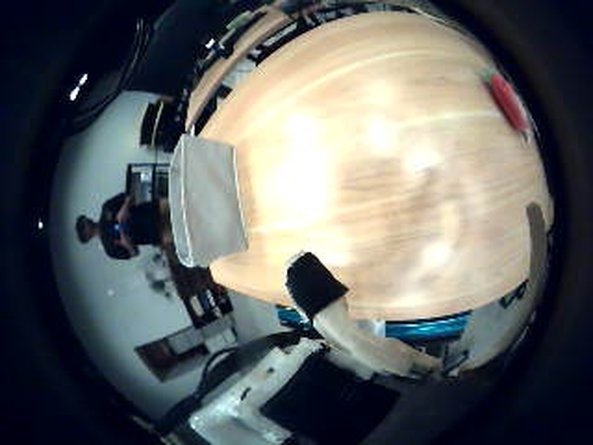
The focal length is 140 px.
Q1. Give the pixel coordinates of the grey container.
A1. x=204, y=199

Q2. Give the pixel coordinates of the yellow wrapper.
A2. Not visible

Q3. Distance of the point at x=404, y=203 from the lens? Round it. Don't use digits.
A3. Seven inches

